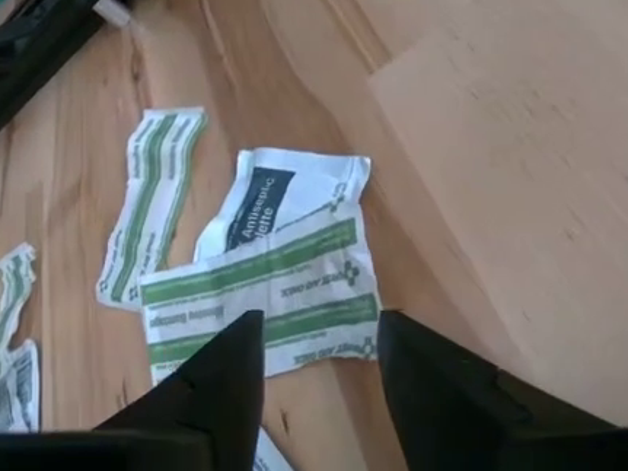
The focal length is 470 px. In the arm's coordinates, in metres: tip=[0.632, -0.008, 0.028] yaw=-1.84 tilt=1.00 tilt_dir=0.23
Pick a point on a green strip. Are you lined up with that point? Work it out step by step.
Green strip: at (337, 236)
Where the gripper would land if lowered straight down: (360, 342)
Gap right in the picture ≈ -0.004 m
Gap up in the picture ≈ 0.031 m
Picture right, in the arm's axes = (cos(yaw), sin(yaw)) = (cos(-1.84), sin(-1.84)) = (-0.266, -0.964)
Picture up, in the arm's axes = (-sin(yaw), cos(yaw)) = (0.964, -0.266)
Move = gap right * picture right + gap up * picture up = -0.004 * (-0.266, -0.964) + 0.031 * (0.964, -0.266) = (0.031, -0.004) m
Goal = tip + move = (0.632, -0.008) + (0.031, -0.004) = (0.663, -0.012) m
Distance to move = sqrt(0.031^2 + (-0.004)^2) = 0.031 m
Lined up (within 0.02 m)? 0.031 >= 0.02, so no
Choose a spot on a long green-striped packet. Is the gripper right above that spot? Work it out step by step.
Long green-striped packet: at (297, 274)
Where the gripper would land if lowered straight down: (360, 342)
Gap right in the picture ≈ -0.018 m
Gap up in the picture ≈ 0.022 m
Picture right, in the arm's axes = (cos(yaw), sin(yaw)) = (cos(-1.84), sin(-1.84)) = (-0.266, -0.964)
Picture up, in the arm's axes = (-sin(yaw), cos(yaw)) = (0.964, -0.266)
Move = gap right * picture right + gap up * picture up = -0.018 * (-0.266, -0.964) + 0.022 * (0.964, -0.266) = (0.026, 0.011) m
Goal = tip + move = (0.632, -0.008) + (0.026, 0.011) = (0.658, 0.003) m
Distance to move = sqrt(0.026^2 + 0.011^2) = 0.028 m
Lined up (within 0.02 m)? 0.028 >= 0.02, so no
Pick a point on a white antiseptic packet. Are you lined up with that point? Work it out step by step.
White antiseptic packet: at (292, 181)
Where the gripper would land if lowered straight down: (360, 342)
Gap right in the picture ≈ -0.018 m
Gap up in the picture ≈ 0.055 m
Picture right, in the arm's axes = (cos(yaw), sin(yaw)) = (cos(-1.84), sin(-1.84)) = (-0.266, -0.964)
Picture up, in the arm's axes = (-sin(yaw), cos(yaw)) = (0.964, -0.266)
Move = gap right * picture right + gap up * picture up = -0.018 * (-0.266, -0.964) + 0.055 * (0.964, -0.266) = (0.058, 0.003) m
Goal = tip + move = (0.632, -0.008) + (0.058, 0.003) = (0.690, -0.005) m
Distance to move = sqrt(0.058^2 + 0.003^2) = 0.058 m
Lined up (within 0.02 m)? 0.058 >= 0.02, so no
